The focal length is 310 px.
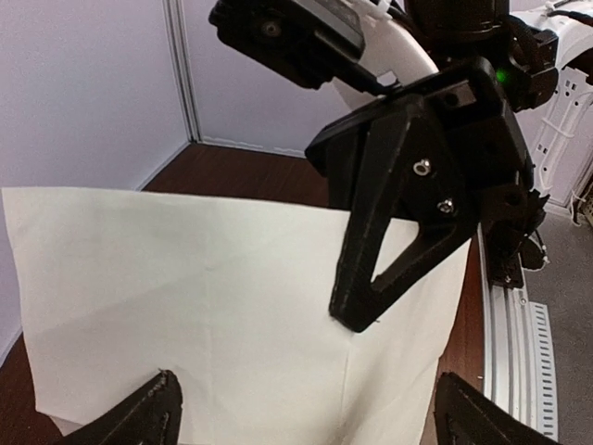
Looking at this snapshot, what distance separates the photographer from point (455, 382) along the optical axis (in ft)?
0.263

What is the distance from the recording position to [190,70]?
2.264ft

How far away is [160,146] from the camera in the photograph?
0.706 meters

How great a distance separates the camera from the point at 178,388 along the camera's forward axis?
0.265 feet

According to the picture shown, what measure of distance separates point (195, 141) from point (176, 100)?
13.6cm

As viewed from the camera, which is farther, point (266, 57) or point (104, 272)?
point (266, 57)

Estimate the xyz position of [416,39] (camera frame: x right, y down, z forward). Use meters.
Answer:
(0.065, -0.111, 0.149)

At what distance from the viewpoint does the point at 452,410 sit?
3.04 inches

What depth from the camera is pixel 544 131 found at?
33.8cm

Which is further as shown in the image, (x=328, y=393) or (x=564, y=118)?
(x=564, y=118)

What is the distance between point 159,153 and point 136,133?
9.8 cm

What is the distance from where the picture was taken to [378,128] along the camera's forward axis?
111 mm

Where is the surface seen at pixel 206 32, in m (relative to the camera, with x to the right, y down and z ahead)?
(-0.231, -0.466, 0.608)

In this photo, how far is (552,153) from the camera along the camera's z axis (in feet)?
1.101

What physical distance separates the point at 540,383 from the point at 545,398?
24 millimetres

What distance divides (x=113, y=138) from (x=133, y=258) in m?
0.631

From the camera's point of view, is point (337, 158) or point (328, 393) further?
point (337, 158)

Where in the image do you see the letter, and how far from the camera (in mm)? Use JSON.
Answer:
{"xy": [185, 297], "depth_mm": 77}
